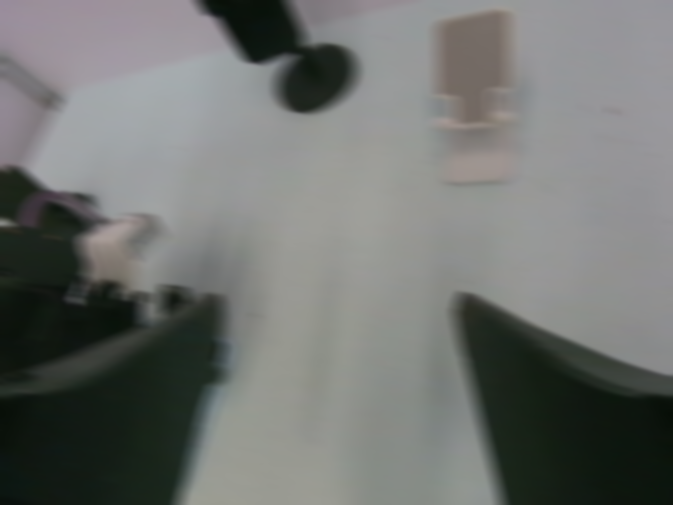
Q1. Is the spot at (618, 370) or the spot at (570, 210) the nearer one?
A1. The spot at (618, 370)

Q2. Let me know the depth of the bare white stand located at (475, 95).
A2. 35.7 cm

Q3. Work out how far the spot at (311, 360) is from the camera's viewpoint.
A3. 39.7 cm

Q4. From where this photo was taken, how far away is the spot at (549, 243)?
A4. 36.1 cm

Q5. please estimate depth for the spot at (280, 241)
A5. 47.2 cm

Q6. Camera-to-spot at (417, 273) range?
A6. 39.5 cm

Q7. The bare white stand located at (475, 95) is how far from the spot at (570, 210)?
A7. 13.4 cm

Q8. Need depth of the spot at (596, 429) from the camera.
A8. 6.8 cm

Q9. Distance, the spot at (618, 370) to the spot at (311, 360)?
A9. 33.9 cm

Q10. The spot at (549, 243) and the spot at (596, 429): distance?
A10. 32.8 cm

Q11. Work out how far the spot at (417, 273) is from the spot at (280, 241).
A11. 16.6 cm

